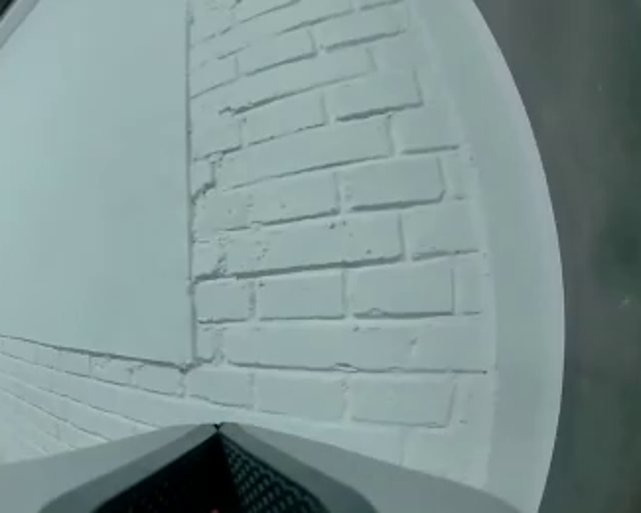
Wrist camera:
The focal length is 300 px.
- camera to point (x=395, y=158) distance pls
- around 36 centimetres
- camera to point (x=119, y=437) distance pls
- around 40 centimetres
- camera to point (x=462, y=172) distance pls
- around 34 centimetres
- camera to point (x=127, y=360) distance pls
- around 41 centimetres
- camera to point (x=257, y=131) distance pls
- around 40 centimetres
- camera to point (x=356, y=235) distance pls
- around 36 centimetres
